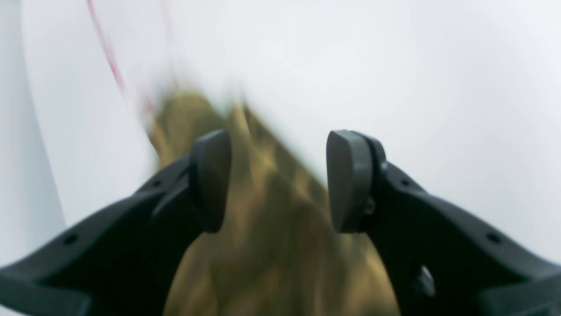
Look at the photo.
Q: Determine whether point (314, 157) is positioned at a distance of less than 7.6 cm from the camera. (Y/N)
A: N
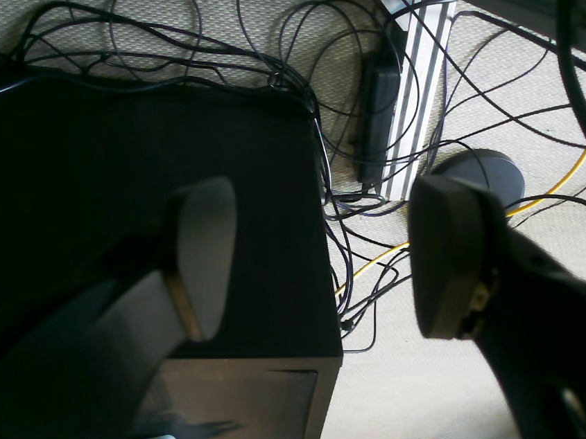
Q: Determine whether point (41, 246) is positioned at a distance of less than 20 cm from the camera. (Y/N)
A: N
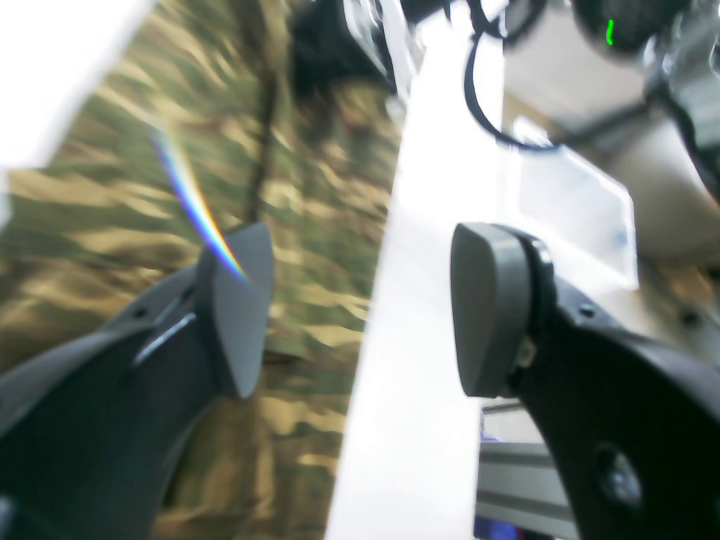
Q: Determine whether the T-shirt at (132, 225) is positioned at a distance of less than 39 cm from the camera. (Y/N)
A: Y
